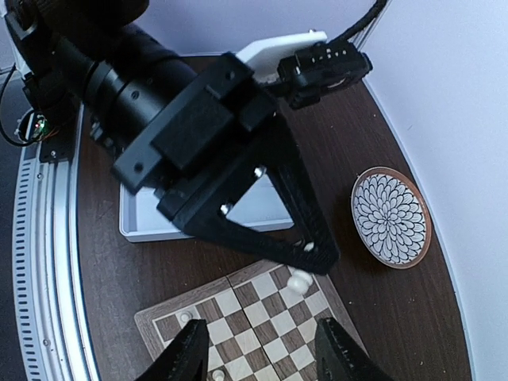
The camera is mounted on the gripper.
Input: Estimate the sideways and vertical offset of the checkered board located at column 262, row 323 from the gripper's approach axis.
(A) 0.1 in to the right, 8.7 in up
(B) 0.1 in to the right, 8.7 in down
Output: B
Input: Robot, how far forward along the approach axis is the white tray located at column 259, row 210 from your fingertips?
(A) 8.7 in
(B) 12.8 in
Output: B
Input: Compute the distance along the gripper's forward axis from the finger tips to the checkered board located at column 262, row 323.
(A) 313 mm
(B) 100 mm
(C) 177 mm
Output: C
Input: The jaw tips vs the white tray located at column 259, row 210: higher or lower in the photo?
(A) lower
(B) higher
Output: A
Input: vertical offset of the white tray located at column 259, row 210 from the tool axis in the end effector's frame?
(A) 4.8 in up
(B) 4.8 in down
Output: B
